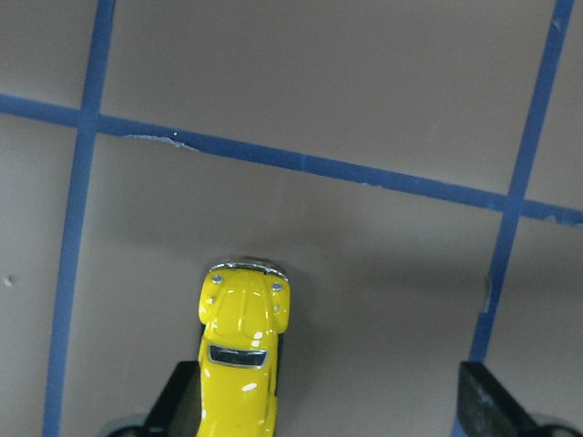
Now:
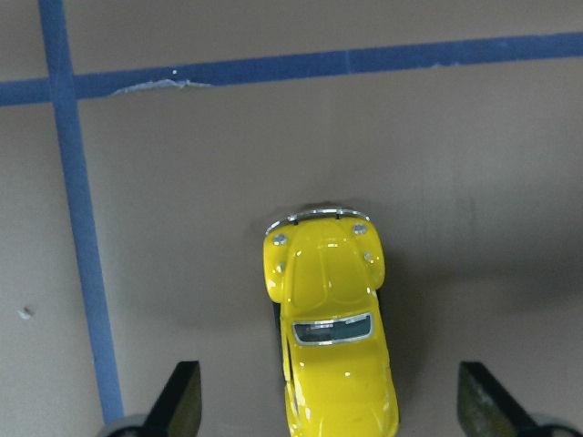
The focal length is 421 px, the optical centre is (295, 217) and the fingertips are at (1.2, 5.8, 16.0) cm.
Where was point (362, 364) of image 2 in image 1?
[251, 387]
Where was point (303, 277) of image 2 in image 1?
[226, 311]
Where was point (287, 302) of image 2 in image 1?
[210, 327]
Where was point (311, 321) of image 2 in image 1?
[222, 346]
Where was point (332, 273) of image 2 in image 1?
[248, 314]
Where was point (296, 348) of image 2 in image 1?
[207, 363]
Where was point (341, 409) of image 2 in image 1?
[230, 415]
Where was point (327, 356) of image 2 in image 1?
[227, 375]
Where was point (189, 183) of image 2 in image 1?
[163, 217]
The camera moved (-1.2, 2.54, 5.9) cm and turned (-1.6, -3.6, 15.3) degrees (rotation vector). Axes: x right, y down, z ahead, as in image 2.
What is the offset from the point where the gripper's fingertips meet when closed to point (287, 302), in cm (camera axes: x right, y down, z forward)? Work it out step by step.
Same point in image 1: (210, 327)
Lens distortion: small
Corrected for the turn = (210, 327) rotated by (1.6, 3.6, -15.3) degrees = (267, 329)
Shift in y = 329 - 302 = 27 px
Pixels from centre = 329 - 217 = 112 px
Depth = (focal length * move down - pixels from centre * move ahead) / shift = (421 * 2.54 - 112 * 5.9) / 27 = (1069.34 - 660.8) / 27 = 408.54 / 27 = 15.1 cm
Right of the camera = (x - centre x) * depth / focal length = (287 - 295) * 15.1 / 421 = -0.3 cm
Down from the camera = (y - centre y) * depth / focal length = (302 - 217) * 15.1 / 421 = 3.0 cm
Offset = (right, down, depth) - fingertips = (-0.3, 3.0, 15.1) - (1.2, 5.8, 16.0) = (-1.5, -2.8, -0.9) cm
Would the fingertips close on that exact spot? no
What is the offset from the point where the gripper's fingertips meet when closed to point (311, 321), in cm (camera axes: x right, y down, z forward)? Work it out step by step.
Same point in image 1: (222, 346)
Lens distortion: small
Corrected for the turn = (222, 346) rotated by (1.6, 3.6, -15.3) degrees = (284, 344)
Shift in x = 284 - 311 = -27 px
Pixels from centre = 284 - 295 = -11 px
Depth = (focal length * move right - pixels from centre * move ahead) / shift = (421 * (-1.2) - (-11) * 5.9) / (-27) = (-505.2 - (-64.9)) / (-27) = -440.3 / (-27) = 16.3 cm
Right of the camera = (x - centre x) * depth / focal length = (311 - 295) * 16.3 / 421 = 0.6 cm
Down from the camera = (y - centre y) * depth / focal length = (321 - 217) * 16.3 / 421 = 4.0 cm
Offset = (right, down, depth) - fingertips = (0.6, 4.0, 16.3) - (1.2, 5.8, 16.0) = (-0.6, -1.8, 0.3) cm
Would the fingertips close on that exact spot? maybe
